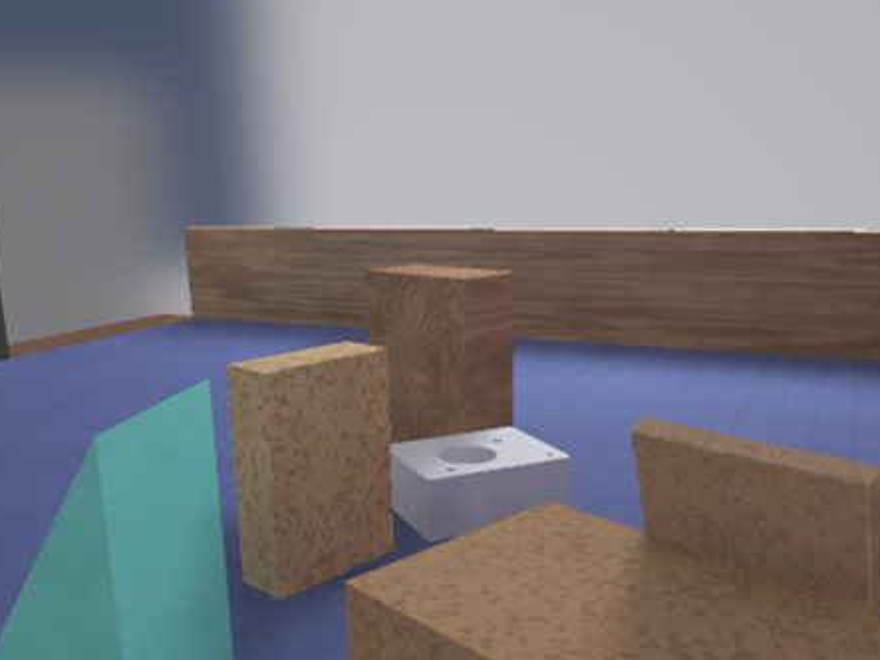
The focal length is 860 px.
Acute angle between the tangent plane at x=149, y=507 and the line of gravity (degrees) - 0°
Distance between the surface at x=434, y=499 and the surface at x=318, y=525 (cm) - 8cm
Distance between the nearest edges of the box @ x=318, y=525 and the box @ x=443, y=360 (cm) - 11cm
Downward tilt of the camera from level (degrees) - 9°
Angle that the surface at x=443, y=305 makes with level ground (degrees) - 90°
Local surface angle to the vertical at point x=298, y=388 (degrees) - 0°
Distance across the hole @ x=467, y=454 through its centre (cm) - 4cm
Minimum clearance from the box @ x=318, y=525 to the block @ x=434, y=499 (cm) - 2cm
